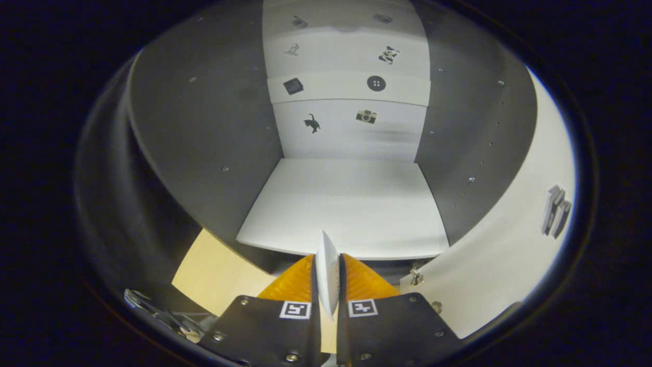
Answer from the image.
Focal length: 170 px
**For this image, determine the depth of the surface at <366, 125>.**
35.5 cm, roughly.

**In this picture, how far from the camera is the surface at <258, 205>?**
Close to 29.8 cm.

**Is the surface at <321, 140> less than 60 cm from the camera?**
yes

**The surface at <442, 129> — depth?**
23.9 cm.

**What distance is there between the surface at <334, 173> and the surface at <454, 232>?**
About 26.5 cm apart.

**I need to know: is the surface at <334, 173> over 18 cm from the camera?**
yes

